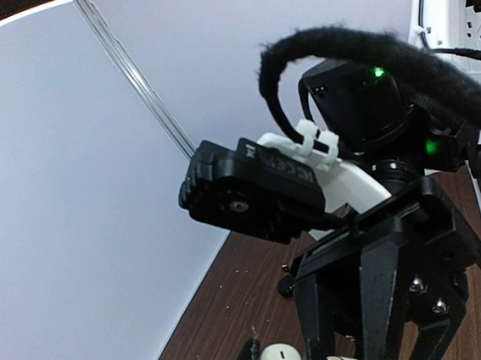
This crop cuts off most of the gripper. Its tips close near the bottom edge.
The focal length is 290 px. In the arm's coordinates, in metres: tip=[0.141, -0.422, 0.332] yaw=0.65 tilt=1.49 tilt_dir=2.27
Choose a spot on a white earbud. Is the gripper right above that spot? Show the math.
White earbud: at (280, 358)
Where the gripper would land: (281, 352)
Gap right in the picture: about 0.003 m
Gap up in the picture: about -0.007 m
Picture right, in the arm's axes = (cos(yaw), sin(yaw)) = (cos(0.65), sin(0.65)) = (0.796, 0.605)
Picture up, in the arm's axes = (-sin(yaw), cos(yaw)) = (-0.605, 0.796)
Move = gap right * picture right + gap up * picture up = 0.003 * (0.796, 0.605) + (-0.007) * (-0.605, 0.796) = (0.007, -0.004) m
Target = tip + move = (0.141, -0.422) + (0.007, -0.004) = (0.148, -0.426) m
Length of the move = sqrt(0.007^2 + (-0.004)^2) = 0.008 m
Lined up (within 0.02 m)? 0.008 < 0.02, so yes
